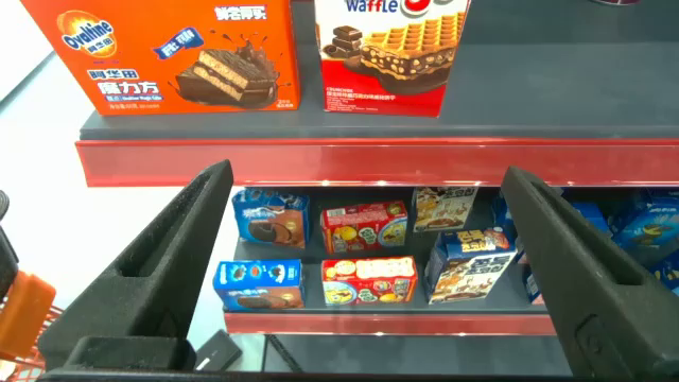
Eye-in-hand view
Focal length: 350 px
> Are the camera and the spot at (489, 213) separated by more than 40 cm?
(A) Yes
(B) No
A
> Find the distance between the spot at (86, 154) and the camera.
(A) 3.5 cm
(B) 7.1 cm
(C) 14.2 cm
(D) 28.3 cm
D
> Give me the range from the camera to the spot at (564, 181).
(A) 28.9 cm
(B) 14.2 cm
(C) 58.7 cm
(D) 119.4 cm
A
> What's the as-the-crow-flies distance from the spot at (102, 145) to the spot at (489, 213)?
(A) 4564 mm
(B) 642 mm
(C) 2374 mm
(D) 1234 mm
B
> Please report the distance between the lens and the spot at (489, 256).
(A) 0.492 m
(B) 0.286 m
A
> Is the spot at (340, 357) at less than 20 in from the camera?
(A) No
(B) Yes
A
